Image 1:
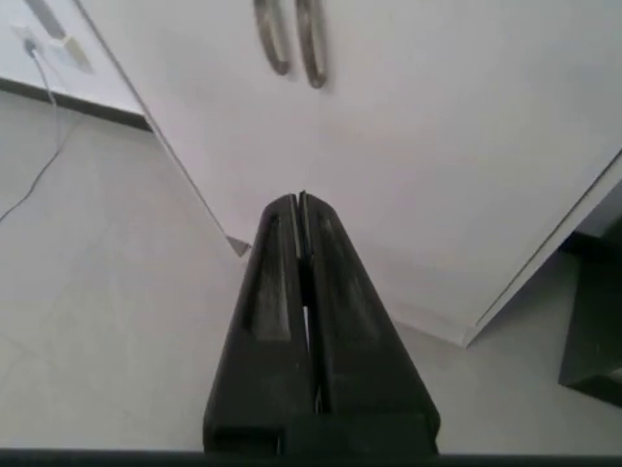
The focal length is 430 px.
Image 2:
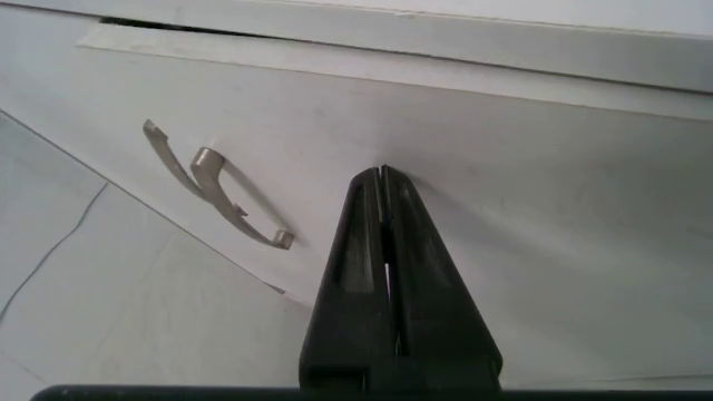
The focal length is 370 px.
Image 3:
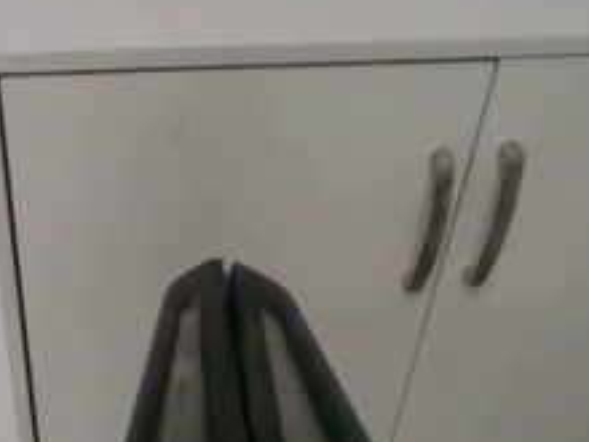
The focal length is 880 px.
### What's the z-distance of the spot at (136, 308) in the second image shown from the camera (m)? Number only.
1.060

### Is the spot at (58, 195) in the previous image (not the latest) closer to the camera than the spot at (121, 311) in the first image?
nope

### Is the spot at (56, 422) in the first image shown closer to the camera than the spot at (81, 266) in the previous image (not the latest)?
yep

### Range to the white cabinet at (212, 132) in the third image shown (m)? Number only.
0.465

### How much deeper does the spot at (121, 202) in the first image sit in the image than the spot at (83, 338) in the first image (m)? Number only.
0.187

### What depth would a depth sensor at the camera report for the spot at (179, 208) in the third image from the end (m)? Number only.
1.223

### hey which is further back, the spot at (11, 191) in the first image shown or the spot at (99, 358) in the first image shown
spot at (11, 191) in the first image shown

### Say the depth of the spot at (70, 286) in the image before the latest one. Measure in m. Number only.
1.151

